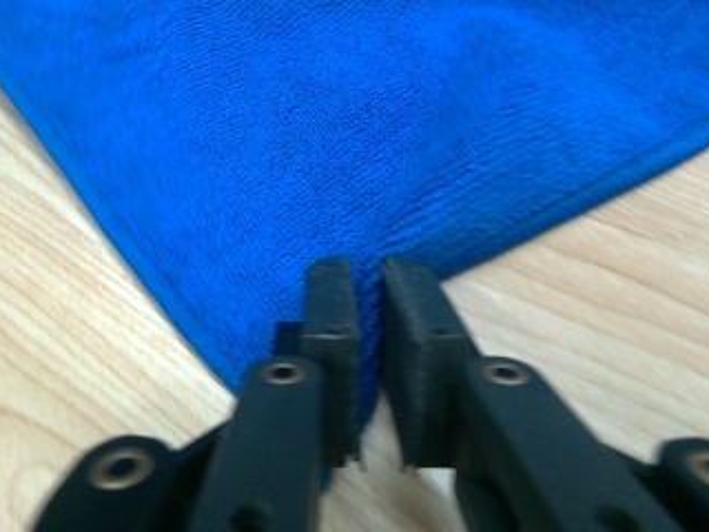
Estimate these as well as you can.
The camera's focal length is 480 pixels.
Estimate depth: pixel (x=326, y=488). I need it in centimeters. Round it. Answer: 10
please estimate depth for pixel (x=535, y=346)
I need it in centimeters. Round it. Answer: 11
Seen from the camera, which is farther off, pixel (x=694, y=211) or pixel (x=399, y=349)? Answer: pixel (x=694, y=211)
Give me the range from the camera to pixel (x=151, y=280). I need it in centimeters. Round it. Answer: 12
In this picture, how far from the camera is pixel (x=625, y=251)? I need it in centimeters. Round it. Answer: 13
